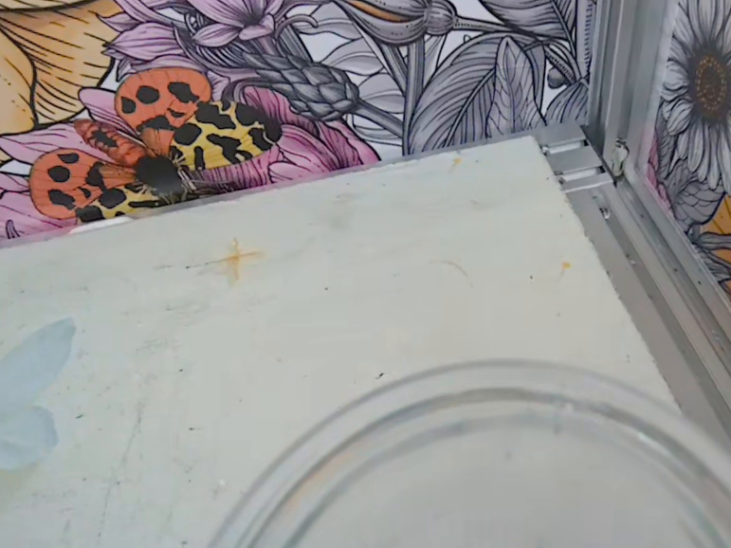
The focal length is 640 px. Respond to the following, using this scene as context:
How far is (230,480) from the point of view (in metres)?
0.30

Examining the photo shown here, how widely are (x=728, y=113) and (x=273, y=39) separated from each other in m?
0.27

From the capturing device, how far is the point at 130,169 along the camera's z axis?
44.7 cm

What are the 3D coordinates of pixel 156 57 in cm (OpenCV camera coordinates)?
(-11.2, -11.4, 39.9)

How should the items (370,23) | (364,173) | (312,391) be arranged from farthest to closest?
(364,173) → (370,23) → (312,391)

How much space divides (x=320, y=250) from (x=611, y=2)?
23.8 centimetres

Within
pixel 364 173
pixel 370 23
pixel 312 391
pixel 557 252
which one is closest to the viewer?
pixel 312 391

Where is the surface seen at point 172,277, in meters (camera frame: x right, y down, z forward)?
(-0.104, 0.002, 0.396)

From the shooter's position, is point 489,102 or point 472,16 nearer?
point 472,16

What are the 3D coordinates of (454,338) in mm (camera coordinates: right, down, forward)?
(48, 32, 331)

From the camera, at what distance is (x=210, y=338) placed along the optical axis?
0.36m

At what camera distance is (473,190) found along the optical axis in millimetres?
403

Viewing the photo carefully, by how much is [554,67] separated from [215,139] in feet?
0.76

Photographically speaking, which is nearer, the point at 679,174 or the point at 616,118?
the point at 679,174

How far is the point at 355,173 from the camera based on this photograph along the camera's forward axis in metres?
0.43

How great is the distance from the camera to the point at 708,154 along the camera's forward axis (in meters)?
0.36

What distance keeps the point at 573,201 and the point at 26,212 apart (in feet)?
1.14

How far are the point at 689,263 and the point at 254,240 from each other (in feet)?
0.91

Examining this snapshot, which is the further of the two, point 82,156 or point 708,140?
point 82,156

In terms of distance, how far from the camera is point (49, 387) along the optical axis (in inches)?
14.13

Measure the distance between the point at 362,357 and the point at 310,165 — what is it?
0.569 ft

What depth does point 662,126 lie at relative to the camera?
1.358 feet

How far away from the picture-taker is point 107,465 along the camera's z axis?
32.3 cm
